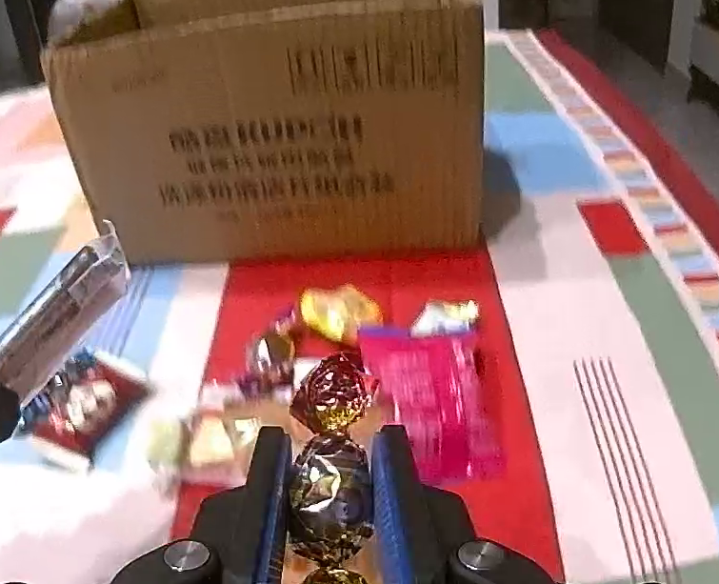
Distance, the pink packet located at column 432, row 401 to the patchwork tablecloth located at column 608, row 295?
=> roughly 13.7 centimetres
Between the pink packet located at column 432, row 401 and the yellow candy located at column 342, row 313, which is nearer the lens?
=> The pink packet, by the look of it.
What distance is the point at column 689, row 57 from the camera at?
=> It's roughly 210.6 centimetres from the lens.
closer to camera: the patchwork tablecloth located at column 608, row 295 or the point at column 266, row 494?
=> The point at column 266, row 494 sits closer.
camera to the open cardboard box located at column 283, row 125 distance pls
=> 28.6 centimetres from the camera.
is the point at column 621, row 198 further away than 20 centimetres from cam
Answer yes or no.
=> yes
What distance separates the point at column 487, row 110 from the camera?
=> It's roughly 49.6 centimetres from the lens.
